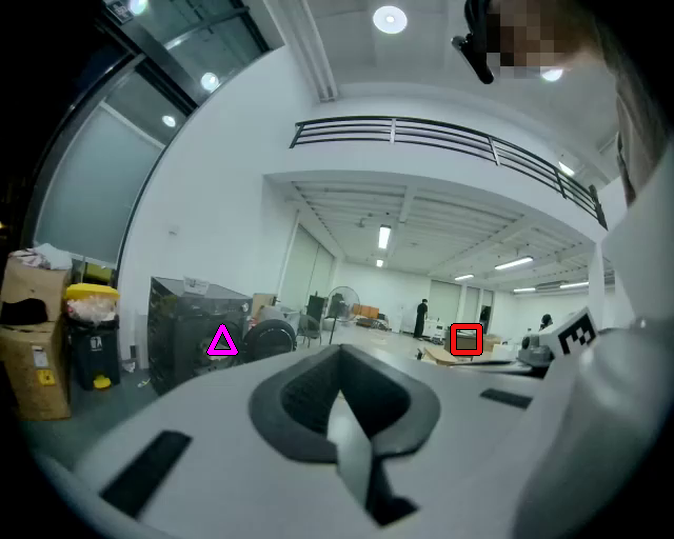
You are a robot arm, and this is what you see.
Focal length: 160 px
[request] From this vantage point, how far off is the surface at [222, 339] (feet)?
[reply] about 3.3 feet
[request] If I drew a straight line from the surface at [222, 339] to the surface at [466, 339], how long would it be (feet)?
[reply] about 16.7 feet
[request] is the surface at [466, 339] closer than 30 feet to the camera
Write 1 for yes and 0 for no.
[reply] 1
